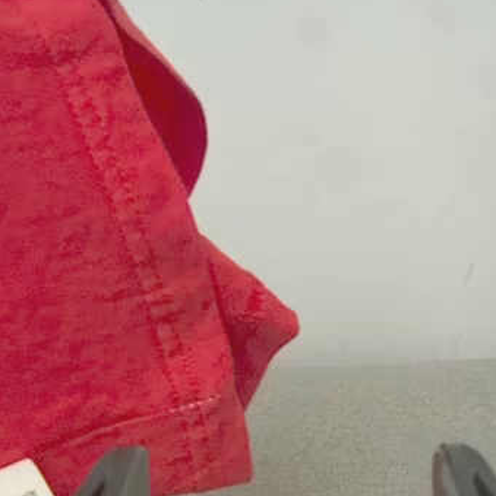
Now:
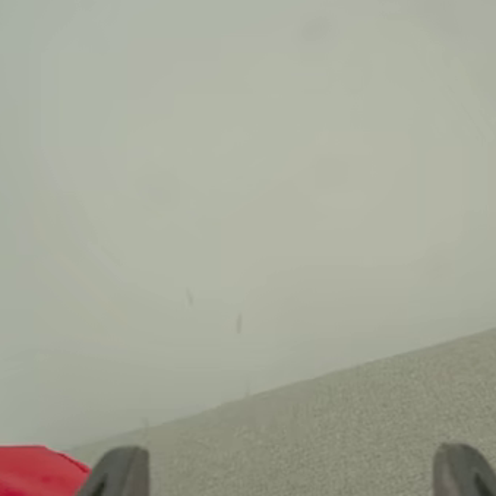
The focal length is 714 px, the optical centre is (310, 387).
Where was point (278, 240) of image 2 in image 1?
out of view
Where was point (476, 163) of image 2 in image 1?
out of view
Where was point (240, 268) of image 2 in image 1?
[488, 218]
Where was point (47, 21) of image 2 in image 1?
out of view
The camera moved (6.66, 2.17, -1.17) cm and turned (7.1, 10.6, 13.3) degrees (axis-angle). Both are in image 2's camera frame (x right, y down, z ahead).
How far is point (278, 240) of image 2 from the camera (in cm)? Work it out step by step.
Match in image 1: out of view, so can't triangulate
Depth ≈ 58.9 cm
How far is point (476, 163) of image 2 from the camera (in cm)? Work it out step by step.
Match in image 1: out of view, so can't triangulate
Depth ≈ 56.4 cm
